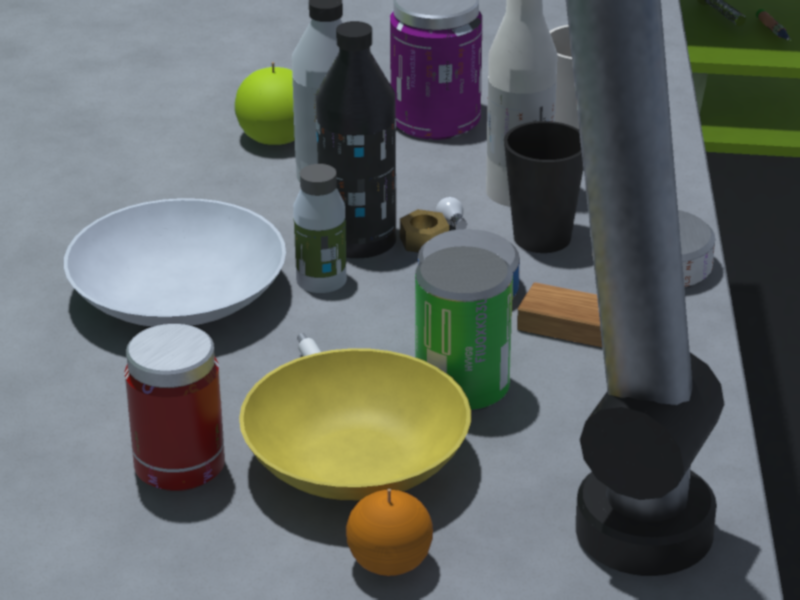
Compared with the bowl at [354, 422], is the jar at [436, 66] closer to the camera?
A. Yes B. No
B
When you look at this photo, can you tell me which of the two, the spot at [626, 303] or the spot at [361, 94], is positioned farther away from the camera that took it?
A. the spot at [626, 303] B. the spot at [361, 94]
B
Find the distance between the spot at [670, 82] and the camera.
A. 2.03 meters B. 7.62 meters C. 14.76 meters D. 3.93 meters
A
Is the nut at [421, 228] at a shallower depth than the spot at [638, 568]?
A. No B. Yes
A
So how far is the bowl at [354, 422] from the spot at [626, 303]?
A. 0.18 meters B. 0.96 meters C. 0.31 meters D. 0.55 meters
C
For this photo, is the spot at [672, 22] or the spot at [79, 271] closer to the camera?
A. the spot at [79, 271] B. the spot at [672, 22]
A
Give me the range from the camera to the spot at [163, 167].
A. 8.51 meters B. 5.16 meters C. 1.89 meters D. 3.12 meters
C
